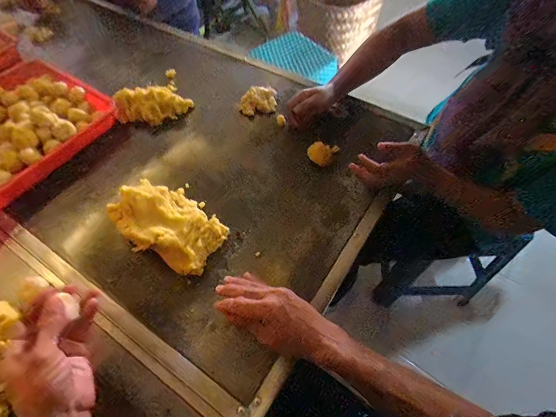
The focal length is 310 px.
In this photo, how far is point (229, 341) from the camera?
0.429 meters

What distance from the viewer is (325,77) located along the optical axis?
1164 mm

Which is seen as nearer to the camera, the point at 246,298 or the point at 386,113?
the point at 246,298

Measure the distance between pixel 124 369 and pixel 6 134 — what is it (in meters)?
0.473

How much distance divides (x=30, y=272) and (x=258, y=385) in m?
0.392

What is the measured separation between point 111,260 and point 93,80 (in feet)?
2.635

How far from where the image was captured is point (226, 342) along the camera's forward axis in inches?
16.88

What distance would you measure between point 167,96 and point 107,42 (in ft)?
1.666

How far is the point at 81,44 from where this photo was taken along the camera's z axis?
95.6cm

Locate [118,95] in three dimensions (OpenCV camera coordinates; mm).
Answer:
(-318, -227, 625)

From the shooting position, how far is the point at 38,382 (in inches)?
12.09

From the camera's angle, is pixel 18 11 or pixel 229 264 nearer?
pixel 229 264

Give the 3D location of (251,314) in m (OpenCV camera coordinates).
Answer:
(-0.034, 0.137, 0.404)

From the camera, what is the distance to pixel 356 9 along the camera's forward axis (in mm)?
1496

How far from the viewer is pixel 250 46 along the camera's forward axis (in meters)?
1.984

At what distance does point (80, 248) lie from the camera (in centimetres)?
51.3

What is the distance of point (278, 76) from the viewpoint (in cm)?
72.3

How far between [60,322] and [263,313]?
22.7 centimetres

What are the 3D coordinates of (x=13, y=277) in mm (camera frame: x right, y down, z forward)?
(-407, 106, 481)

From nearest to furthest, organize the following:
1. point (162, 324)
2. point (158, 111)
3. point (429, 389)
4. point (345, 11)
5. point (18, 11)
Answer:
point (429, 389)
point (162, 324)
point (158, 111)
point (18, 11)
point (345, 11)

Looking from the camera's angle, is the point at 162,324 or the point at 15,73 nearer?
the point at 162,324

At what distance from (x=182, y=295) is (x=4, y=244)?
312 mm

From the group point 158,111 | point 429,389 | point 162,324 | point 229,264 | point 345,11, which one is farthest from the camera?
point 345,11
